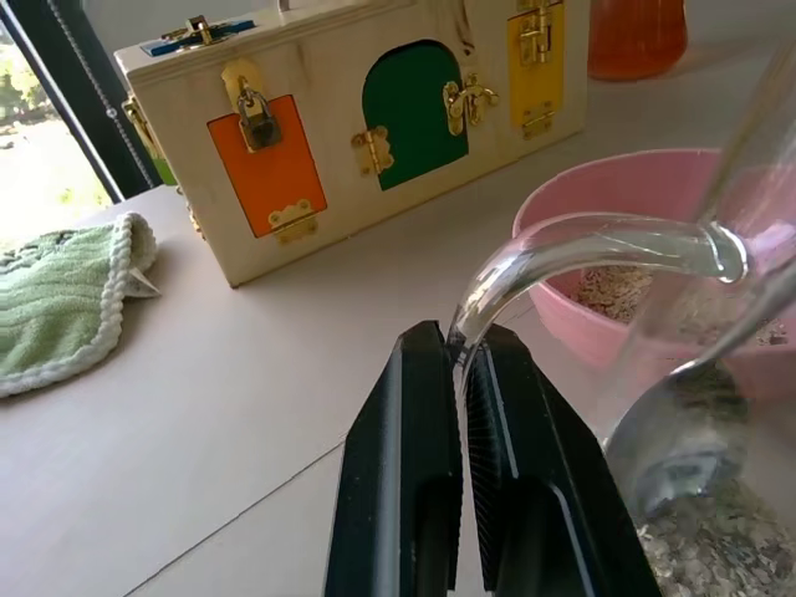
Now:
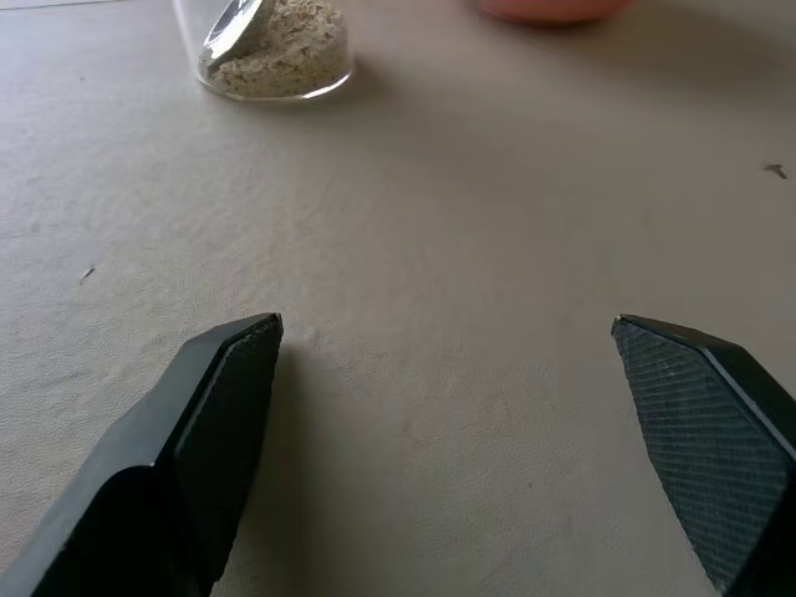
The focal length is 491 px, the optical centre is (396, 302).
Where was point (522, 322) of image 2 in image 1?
out of view
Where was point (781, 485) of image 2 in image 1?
on the gripper
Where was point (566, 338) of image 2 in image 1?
out of view
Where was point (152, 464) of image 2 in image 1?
on the gripper
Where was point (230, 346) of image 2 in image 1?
on the gripper
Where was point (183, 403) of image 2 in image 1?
on the gripper
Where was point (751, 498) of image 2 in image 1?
on the gripper
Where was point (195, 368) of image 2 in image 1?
on the gripper
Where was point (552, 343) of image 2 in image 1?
out of view
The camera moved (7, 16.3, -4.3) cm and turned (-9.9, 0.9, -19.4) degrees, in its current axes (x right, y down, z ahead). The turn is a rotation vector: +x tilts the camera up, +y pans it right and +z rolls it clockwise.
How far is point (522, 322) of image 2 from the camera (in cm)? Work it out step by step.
In image 1: out of view, so can't triangulate
Depth ≈ 12.1 cm
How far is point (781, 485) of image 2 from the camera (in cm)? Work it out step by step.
In image 1: it moves with the camera, so can't triangulate
Depth ≈ 5.8 cm
